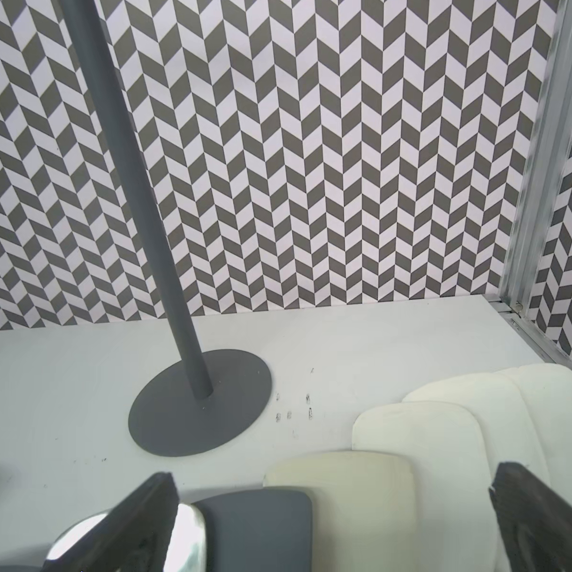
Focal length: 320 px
**Along the approach direction, how far is the stacked cream heads at (477, 435) past the fingertips?**
That'd be 12.1 cm.

**In which lateral direction, left or right, does the stacked cream heads at (477, 435) sit relative to the gripper?**
The answer is right.

